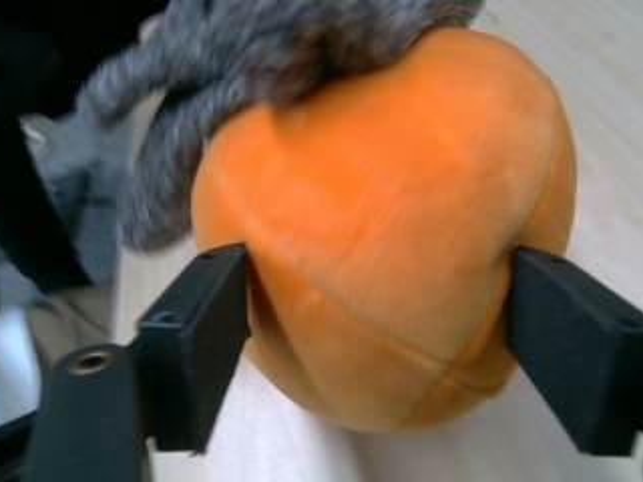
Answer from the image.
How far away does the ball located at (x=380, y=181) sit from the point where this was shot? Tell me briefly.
Depth: 8.3 cm.
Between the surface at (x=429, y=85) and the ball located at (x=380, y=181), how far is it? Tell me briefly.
Around 2.5 cm, point to point.
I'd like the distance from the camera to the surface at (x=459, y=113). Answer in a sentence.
It's about 8.5 cm away.
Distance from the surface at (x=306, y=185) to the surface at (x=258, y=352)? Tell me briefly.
~4.3 cm
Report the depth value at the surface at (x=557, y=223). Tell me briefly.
9.6 cm or so.
